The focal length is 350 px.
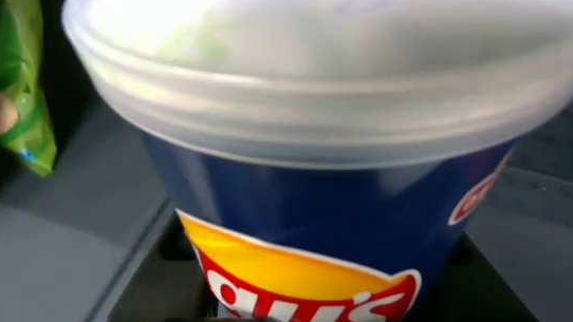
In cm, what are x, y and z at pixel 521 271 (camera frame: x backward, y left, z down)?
(-29.1, -19.4, 9.2)

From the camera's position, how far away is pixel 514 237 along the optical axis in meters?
0.314

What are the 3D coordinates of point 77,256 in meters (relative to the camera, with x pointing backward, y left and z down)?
(-0.262, 0.164, 0.075)

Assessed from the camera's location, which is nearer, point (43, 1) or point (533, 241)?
point (43, 1)

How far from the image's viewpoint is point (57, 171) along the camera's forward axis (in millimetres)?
317

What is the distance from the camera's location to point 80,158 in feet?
1.084

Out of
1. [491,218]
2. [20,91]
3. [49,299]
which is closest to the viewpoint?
[49,299]

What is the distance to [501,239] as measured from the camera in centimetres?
31.1

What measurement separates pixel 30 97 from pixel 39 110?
0.014m

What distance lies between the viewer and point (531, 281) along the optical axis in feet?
0.937

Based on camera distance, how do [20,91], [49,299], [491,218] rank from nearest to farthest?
[49,299] < [20,91] < [491,218]

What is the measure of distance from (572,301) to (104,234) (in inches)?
14.92

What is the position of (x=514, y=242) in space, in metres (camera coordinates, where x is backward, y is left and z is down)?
(-0.310, -0.201, 0.072)

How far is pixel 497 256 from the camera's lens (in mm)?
298

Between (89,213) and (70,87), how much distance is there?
18.2 centimetres

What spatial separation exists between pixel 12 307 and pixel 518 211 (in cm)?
42.2

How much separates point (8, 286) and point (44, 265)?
25 mm

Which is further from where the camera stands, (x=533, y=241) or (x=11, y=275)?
(x=533, y=241)

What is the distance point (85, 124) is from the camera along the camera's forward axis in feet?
1.185

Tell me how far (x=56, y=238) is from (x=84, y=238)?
2.2 centimetres

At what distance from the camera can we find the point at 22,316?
227 millimetres

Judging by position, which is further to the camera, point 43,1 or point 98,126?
point 98,126

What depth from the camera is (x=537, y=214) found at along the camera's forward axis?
324mm
